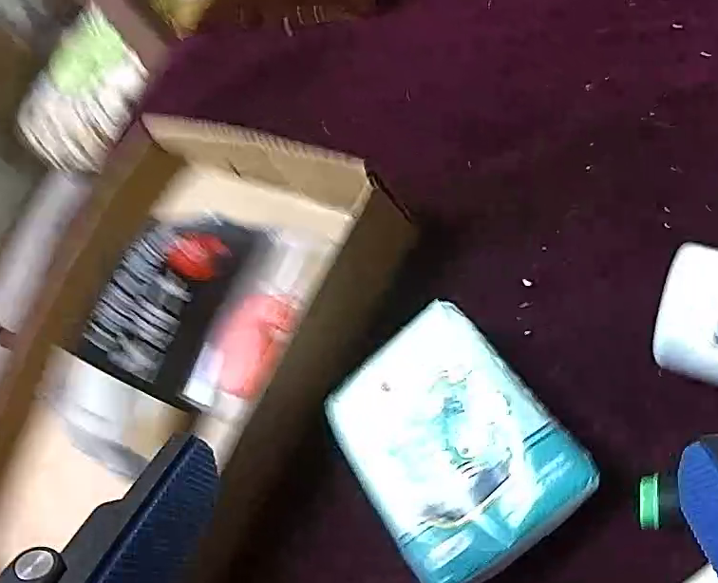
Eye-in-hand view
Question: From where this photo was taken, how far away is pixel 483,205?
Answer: Estimated at 21.2 cm.

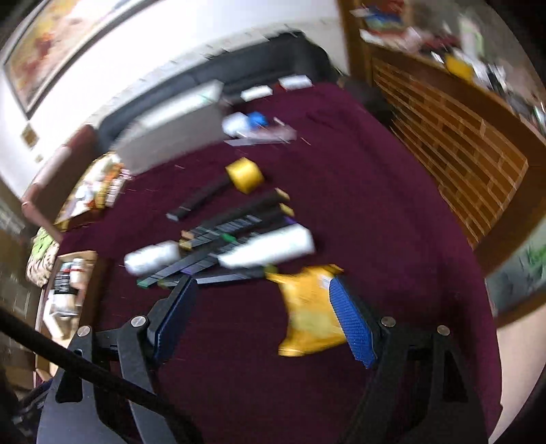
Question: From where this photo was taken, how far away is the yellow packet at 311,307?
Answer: Estimated at 16.6 cm.

